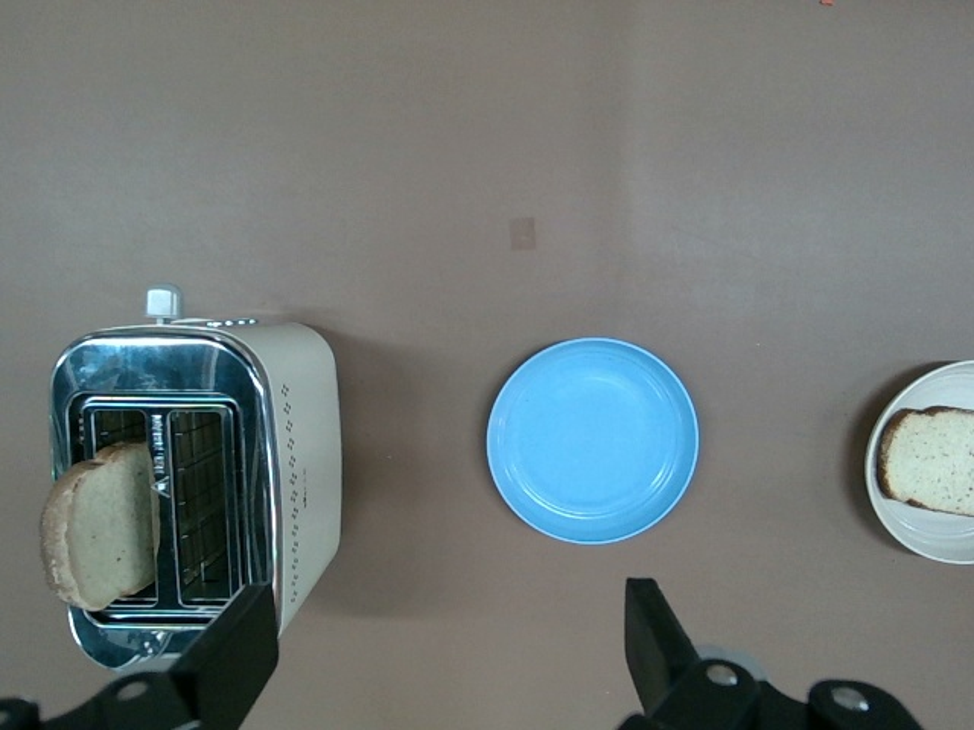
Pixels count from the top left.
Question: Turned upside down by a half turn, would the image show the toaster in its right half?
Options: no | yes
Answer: yes

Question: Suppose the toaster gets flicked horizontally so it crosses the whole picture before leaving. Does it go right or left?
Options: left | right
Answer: right

